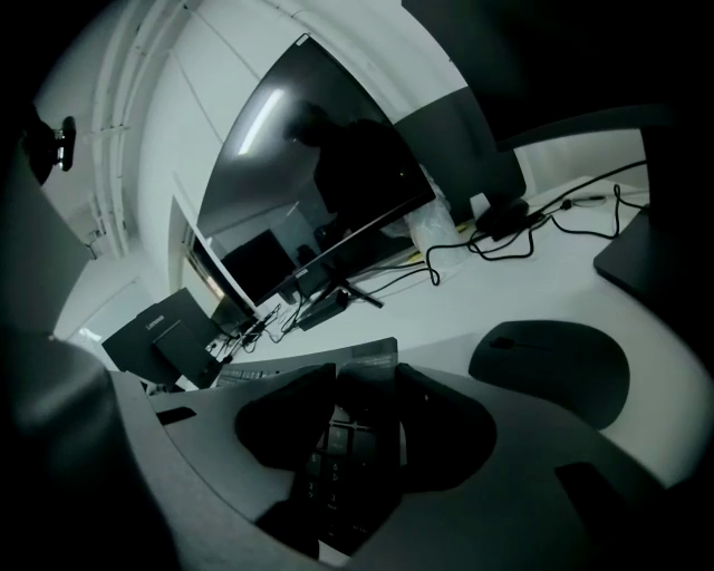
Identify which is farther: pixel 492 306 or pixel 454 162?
pixel 454 162

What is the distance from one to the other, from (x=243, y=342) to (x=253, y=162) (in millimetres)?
703

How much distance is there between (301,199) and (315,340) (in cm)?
27.1

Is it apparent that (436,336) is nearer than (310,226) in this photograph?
Yes

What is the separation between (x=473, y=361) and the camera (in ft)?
0.356

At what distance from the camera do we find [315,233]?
305 millimetres

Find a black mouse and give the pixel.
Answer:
[547,369]

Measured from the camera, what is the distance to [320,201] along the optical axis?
0.266 m

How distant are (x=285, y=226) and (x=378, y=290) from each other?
0.232m

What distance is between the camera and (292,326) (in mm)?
437

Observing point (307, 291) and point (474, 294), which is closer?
point (474, 294)

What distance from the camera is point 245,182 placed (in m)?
0.280

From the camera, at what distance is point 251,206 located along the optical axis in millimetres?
312

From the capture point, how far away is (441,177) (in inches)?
10.87

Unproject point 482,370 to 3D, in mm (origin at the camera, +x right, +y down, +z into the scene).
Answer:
(84, 62, 97)

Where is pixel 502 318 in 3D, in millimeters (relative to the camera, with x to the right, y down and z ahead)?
(131, 33, 131)

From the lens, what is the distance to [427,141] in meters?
0.244

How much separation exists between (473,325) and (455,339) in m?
0.024

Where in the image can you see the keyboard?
(373,360)
